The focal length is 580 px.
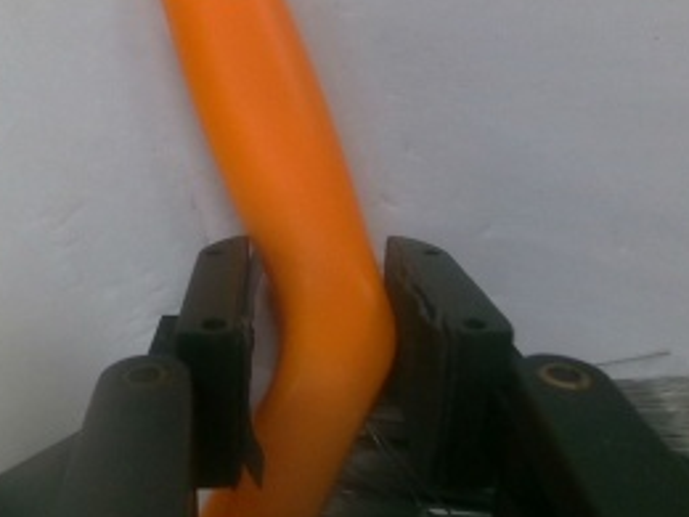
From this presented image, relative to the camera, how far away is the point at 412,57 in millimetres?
129

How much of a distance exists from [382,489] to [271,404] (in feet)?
0.070

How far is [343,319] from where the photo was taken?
8.5 cm

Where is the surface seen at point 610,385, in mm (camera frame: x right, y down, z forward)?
(30, 14, 70)

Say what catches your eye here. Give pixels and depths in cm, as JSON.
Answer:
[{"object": "handle", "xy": [290, 200], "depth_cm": 8.8}]

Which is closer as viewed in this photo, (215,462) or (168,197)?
(215,462)

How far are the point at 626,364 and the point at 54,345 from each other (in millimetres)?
109

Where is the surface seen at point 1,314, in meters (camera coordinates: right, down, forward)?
(-0.066, 0.011, 0.104)

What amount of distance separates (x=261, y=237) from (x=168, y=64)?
0.183 feet

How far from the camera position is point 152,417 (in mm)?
58

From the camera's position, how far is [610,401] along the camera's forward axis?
2.63 inches

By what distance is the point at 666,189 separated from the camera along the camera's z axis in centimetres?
12.8

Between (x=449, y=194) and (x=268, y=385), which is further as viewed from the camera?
(x=449, y=194)

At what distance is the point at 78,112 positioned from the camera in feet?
0.379

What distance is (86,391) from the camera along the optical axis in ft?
0.336

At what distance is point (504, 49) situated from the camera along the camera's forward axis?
0.132 meters

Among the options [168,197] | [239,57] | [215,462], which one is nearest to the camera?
[215,462]

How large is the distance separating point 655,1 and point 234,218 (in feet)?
0.352
